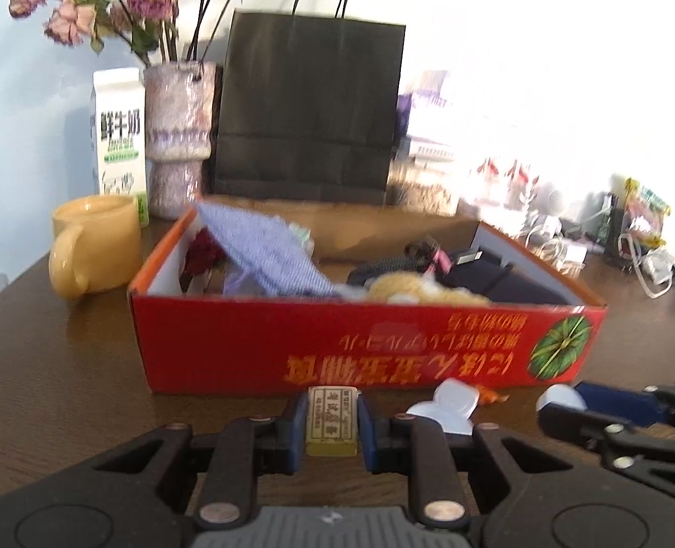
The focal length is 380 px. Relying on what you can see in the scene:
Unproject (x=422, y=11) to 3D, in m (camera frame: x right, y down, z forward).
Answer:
(0.152, -0.475, 0.559)

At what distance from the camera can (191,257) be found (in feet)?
1.007

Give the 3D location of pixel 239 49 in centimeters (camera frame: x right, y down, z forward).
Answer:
(-13.9, -32.9, 47.5)

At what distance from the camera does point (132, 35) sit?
0.422 m

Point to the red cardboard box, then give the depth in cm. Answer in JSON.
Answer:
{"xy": [362, 344], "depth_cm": 21.7}

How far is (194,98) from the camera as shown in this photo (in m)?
0.487

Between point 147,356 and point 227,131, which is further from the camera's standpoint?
point 227,131

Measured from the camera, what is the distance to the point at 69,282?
0.893 feet

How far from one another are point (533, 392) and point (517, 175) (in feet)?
1.705

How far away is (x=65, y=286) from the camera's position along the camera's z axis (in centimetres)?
26.9

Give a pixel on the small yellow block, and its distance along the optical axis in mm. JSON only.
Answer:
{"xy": [332, 419], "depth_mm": 122}

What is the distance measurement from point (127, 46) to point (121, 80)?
0.182 meters

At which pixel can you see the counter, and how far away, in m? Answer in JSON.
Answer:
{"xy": [54, 375], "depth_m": 0.211}

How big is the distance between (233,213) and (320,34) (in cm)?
35.4

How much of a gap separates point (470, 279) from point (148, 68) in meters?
0.516

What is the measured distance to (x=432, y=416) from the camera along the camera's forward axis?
207 mm

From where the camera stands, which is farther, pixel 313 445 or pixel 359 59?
pixel 359 59

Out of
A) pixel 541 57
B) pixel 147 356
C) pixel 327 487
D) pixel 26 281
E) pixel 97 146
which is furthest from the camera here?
pixel 541 57

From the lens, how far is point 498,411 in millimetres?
234

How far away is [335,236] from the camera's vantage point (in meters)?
0.429
